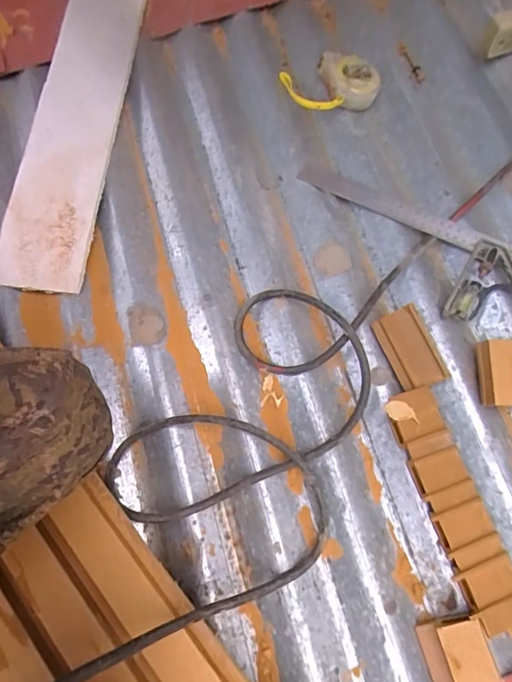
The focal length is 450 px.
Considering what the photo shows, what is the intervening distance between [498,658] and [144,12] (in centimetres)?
84.8

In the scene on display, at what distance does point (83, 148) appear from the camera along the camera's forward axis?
57.4 centimetres

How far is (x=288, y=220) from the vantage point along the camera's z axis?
1.752 feet

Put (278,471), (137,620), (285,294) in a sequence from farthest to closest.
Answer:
(285,294) > (278,471) > (137,620)

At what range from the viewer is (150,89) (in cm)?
59.9

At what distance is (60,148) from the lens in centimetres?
57.7

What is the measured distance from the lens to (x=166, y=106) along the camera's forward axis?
1.905ft

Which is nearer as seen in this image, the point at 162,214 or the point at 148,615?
the point at 148,615

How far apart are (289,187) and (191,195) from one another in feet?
0.399

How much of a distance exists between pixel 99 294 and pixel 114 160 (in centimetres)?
17.7

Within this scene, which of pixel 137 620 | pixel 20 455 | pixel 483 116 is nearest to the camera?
pixel 20 455

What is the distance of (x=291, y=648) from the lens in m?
0.408

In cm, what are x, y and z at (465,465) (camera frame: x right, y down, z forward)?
(20.4, 12.1, 43.8)

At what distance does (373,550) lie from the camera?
1.399ft

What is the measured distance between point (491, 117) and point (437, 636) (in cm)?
56.8

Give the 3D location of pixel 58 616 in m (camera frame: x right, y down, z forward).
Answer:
(-0.166, 0.231, 0.376)

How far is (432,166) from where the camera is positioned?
1.750ft

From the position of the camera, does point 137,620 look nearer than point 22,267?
Yes

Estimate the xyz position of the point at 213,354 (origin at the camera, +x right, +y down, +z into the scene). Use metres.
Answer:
(-0.047, 0.014, 0.491)

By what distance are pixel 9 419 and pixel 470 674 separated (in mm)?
423

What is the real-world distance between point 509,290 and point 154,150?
450mm

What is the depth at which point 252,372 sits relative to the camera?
0.485 metres

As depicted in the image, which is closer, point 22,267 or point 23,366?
point 23,366
